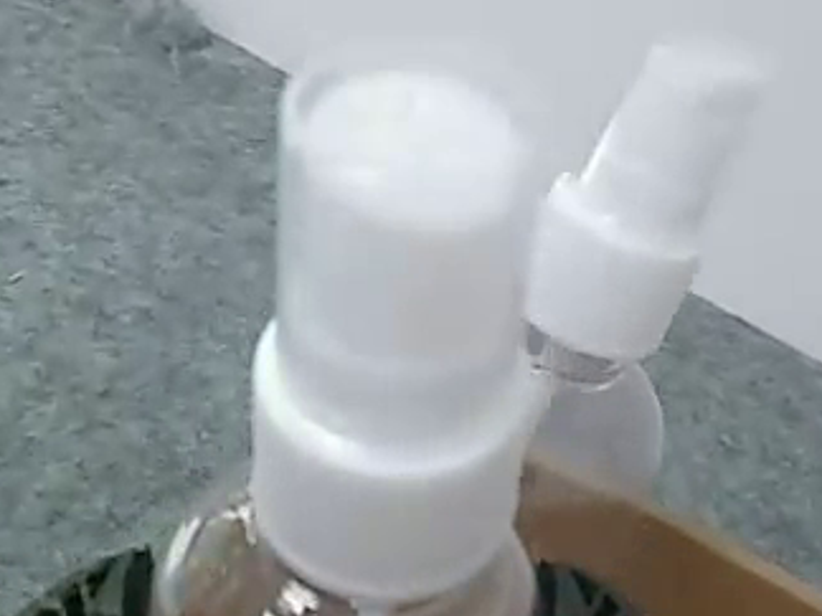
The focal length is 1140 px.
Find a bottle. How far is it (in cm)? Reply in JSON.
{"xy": [620, 221], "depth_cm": 14.9}
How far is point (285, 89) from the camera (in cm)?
42.2
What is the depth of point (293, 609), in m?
0.098
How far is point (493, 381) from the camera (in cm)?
8.1
